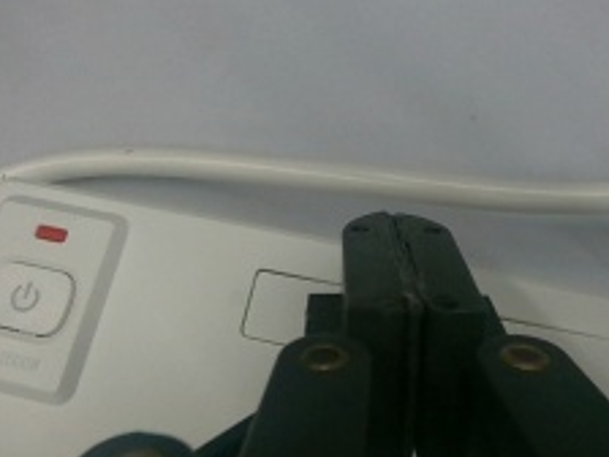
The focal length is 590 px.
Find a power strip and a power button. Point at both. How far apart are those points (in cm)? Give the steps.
Power strip: at (120, 316), depth ≈ 11.7 cm
Power button: at (25, 295), depth ≈ 11.7 cm
Offset across the image ≈ 1.9 cm
Depth offset = 11.7 - 11.7 = 0.0 cm
Straight-line distance = sqrt(offset across the image^2 + depth offset^2) = sqrt(1.9^2 + 0.0^2) = 1.9 cm
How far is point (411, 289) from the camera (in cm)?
8.1
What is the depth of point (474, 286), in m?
0.079
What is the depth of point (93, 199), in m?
0.125
